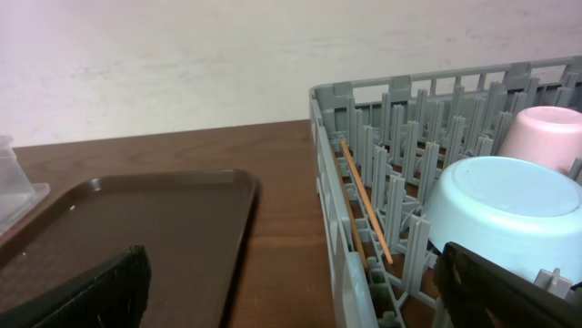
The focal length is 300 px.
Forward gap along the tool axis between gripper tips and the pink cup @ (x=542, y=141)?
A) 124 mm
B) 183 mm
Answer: B
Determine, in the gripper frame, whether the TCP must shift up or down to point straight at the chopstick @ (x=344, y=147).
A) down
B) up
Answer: A
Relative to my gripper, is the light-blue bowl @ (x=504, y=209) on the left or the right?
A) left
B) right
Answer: B
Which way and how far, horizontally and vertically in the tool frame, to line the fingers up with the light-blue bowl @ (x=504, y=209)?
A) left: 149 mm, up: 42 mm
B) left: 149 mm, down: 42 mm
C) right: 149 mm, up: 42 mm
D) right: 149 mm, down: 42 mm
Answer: D
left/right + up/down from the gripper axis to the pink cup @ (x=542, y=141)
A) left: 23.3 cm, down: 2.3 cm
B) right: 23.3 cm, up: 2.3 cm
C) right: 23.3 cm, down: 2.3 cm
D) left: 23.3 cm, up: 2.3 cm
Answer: C
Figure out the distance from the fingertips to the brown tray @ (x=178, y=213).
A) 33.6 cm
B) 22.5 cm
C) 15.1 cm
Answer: A
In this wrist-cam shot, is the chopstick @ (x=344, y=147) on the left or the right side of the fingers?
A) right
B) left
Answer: A
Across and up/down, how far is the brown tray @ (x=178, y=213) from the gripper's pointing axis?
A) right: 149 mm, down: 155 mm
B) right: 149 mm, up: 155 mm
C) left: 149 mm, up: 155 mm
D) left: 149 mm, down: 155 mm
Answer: D
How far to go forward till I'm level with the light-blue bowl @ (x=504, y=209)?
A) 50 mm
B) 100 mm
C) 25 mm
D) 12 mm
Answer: B
